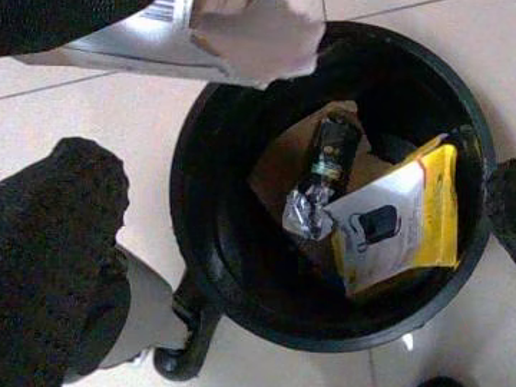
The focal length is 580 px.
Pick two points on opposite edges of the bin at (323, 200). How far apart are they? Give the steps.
Physical span ≈ 27.8 cm
Opposite edges: (188, 270), (483, 119)
Span in pixels = √((483 - 188)² + (270 - 119)²) = 331 px
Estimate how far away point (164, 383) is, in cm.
69.1
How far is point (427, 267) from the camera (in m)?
0.535
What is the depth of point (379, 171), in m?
0.629
